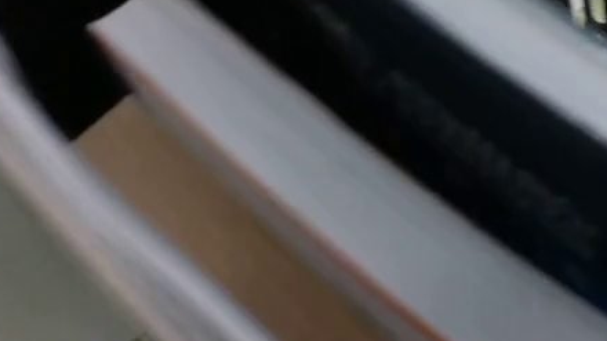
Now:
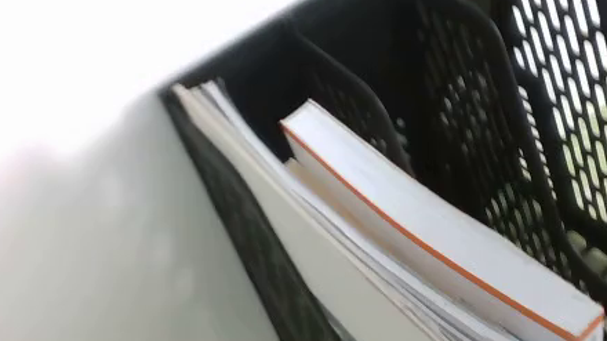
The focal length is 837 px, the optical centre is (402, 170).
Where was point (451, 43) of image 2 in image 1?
out of view
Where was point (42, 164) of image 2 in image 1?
out of view
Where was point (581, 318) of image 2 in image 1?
out of view
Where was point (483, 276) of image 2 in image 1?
out of view
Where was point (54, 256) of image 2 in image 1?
out of view
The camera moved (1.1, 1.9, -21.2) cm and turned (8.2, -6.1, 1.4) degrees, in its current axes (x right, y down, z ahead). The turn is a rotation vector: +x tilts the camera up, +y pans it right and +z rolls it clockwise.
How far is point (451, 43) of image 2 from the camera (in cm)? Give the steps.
Match in image 1: out of view, so can't triangulate
Depth ≈ 52.1 cm
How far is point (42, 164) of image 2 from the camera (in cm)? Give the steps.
Match in image 1: out of view, so can't triangulate
Depth ≈ 44.2 cm
